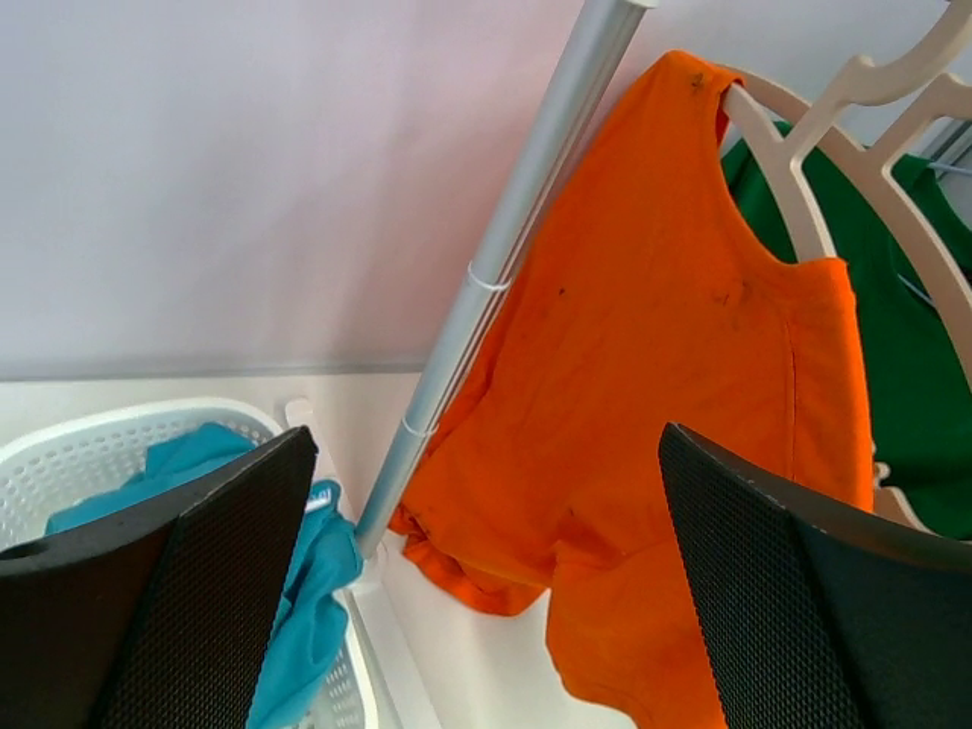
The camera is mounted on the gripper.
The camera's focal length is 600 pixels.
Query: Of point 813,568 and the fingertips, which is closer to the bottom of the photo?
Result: Point 813,568.
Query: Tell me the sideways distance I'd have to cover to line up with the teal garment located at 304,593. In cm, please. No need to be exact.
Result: Left by 14 cm.
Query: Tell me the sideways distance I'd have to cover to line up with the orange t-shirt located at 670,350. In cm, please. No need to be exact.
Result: Right by 11 cm.
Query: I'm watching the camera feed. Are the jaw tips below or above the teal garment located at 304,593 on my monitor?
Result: Above.
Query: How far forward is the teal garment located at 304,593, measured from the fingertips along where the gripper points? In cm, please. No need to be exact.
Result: 7 cm.
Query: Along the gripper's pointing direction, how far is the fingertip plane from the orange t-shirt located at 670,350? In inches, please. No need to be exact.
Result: 6 in.
